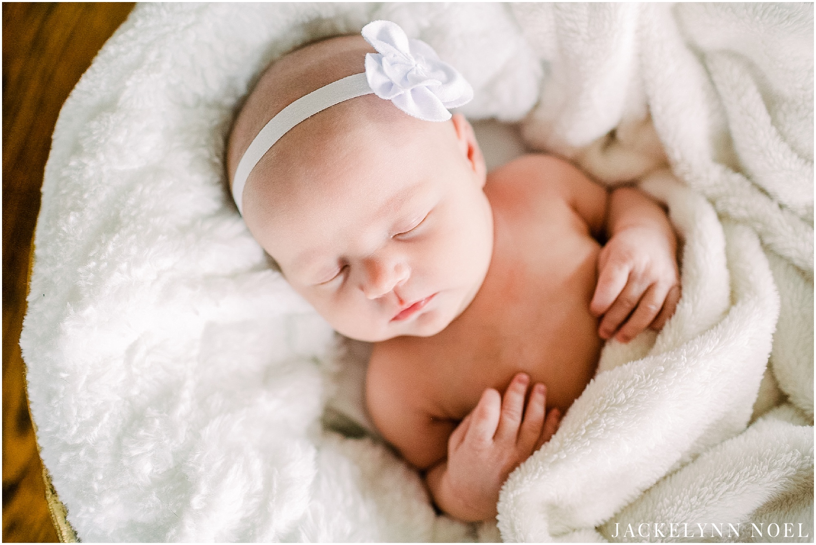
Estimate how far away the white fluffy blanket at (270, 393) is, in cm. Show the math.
Edges: (29, 279), (812, 279)
True size: about 35.8 cm
Size in the image = 812 - 29 = 783 px
Focal length: about 1110 px
Depth = focal length * true size / size in the image = 1110 * 35.8 / 783 = 50.8 cm
